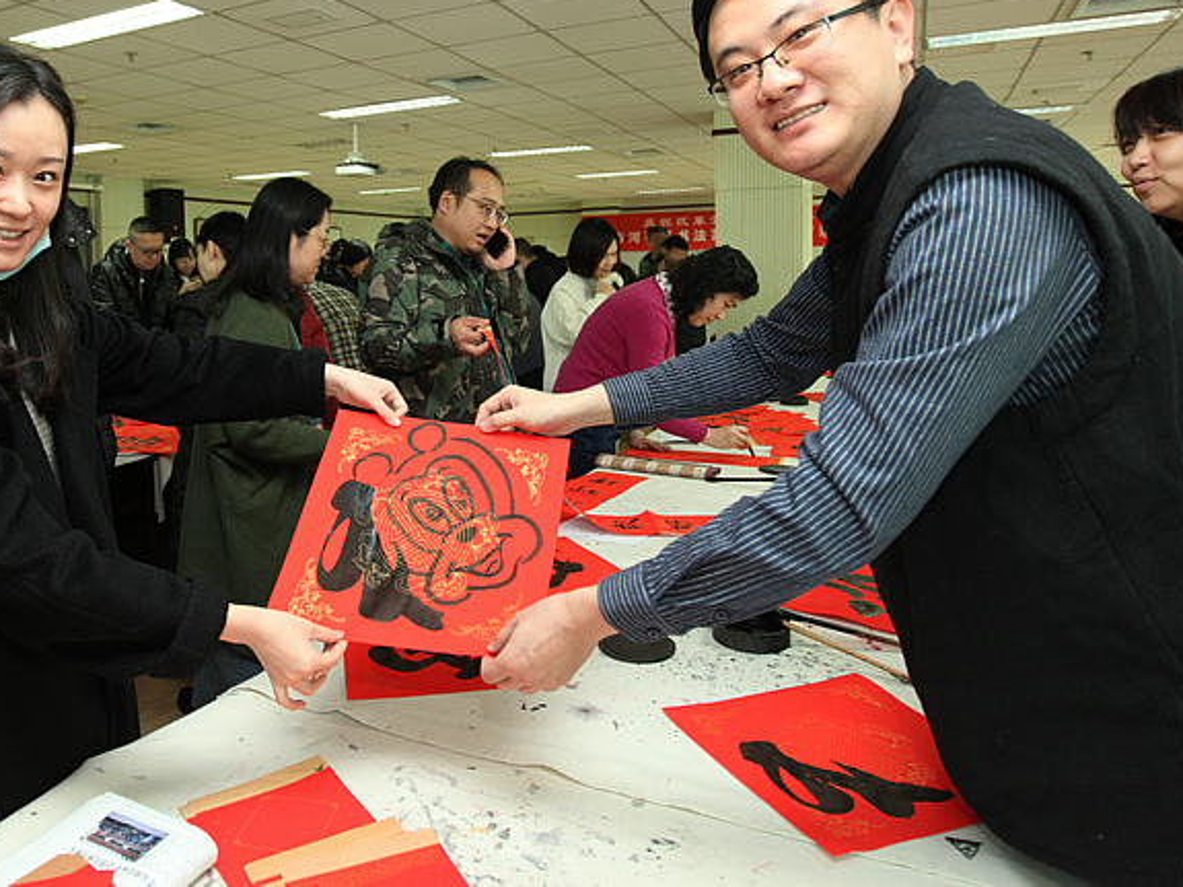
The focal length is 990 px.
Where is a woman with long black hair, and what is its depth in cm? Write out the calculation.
Position in the image: (9, 478)
Edges: (9, 52), (9, 811)
Span in pixels = 811 - 52 = 759 px
True span ≈ 75.2 cm
Depth = focal length × true span / span in pixels = 990 × 75.2 / 759 = 98.1 cm
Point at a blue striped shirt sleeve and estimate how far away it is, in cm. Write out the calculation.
Position in the image: (879, 404)
Edges: (616, 626), (1072, 210)
Span in pixels = √((1072 - 616)² + (626 - 210)²) = 617 px
True span ≈ 47.5 cm
Depth = focal length × true span / span in pixels = 990 × 47.5 / 617 = 76.2 cm
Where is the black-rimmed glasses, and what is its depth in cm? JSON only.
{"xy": [784, 52], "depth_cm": 89.2}
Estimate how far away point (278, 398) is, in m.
1.354
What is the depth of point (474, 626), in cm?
101.6
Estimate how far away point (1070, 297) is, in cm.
74.6
